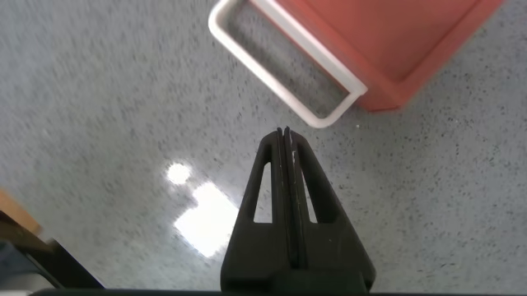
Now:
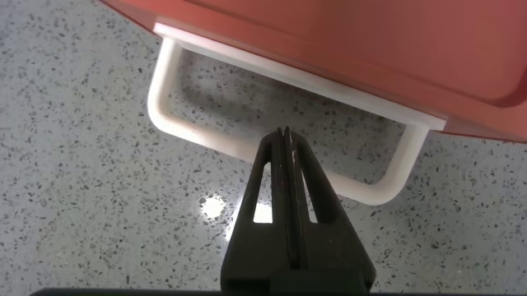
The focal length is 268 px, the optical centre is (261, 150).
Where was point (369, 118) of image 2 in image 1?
[333, 89]
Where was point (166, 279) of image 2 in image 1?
[159, 142]
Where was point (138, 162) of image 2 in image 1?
[178, 56]
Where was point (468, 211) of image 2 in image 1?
[368, 173]
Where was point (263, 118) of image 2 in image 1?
[271, 61]
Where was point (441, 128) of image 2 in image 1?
[364, 93]
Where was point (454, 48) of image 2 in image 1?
[380, 45]
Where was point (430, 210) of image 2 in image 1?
[347, 163]
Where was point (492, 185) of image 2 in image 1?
[388, 162]
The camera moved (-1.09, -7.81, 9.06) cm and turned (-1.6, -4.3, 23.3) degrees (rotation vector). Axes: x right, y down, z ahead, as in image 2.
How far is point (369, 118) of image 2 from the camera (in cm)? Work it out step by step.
Match in image 1: (333, 89)
Lens distortion: small
With the camera's turn undone = (333, 89) rotated by (1.6, 4.3, -23.3) degrees = (322, 52)
Disparity in y = 52 − 118 = -66 px
Pixels from centre = 52 − 150 = -98 px
Depth = (focal length × move down − pixels from centre × move ahead) ÷ disparity = (268 × (-7.81) − (-98) × 9.06) ÷ (-66) = (-2093.08 − (-887.88)) ÷ (-66) = -1205.2 ÷ (-66) = 18.3 cm
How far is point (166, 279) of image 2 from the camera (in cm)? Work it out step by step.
Match in image 1: (159, 142)
Lens distortion: small
With the camera's turn undone = (159, 142) rotated by (1.6, 4.3, -23.3) degrees = (184, 171)
Disparity in y = 171 − 279 = -108 px
Pixels from centre = 171 − 150 = 21 px
Depth = (focal length × move down − pixels from centre × move ahead) ÷ disparity = (268 × (-7.81) − 21 × 9.06) ÷ (-108) = (-2093.08 − 190.26) ÷ (-108) = -2283.34 ÷ (-108) = 21.1 cm
